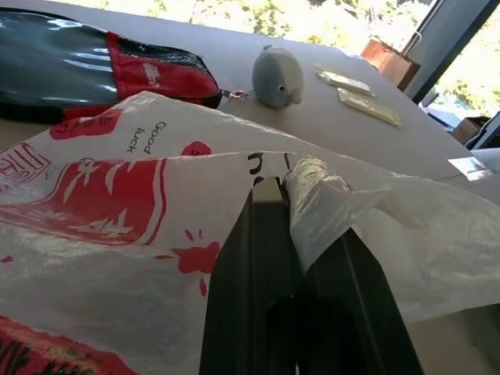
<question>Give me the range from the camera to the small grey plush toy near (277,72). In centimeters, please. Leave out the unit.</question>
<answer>46.5</answer>
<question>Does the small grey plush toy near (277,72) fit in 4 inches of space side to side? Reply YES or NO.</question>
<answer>YES</answer>
